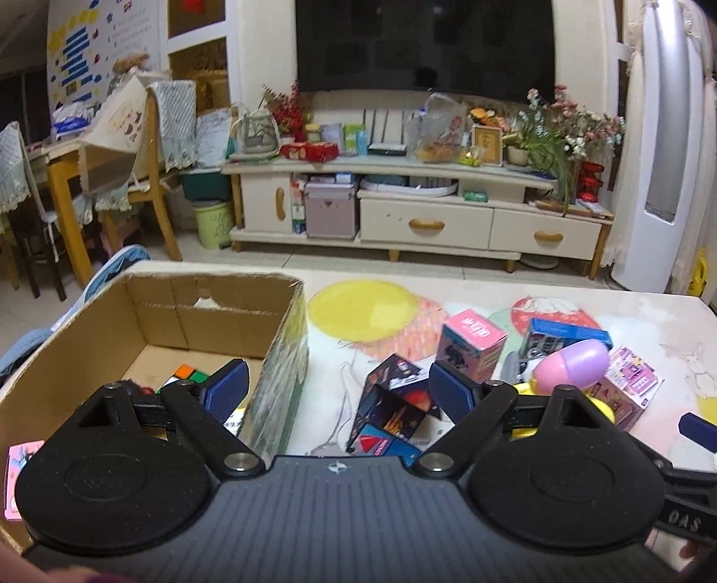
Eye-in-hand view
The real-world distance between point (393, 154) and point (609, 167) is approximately 110cm.
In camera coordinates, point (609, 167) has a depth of 117cm.
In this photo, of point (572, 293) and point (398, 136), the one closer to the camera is point (572, 293).
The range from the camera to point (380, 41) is 116cm.
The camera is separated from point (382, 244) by 135cm.
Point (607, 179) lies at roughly 120cm from the camera.
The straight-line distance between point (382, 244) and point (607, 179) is 120cm.
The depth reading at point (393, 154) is 137cm.
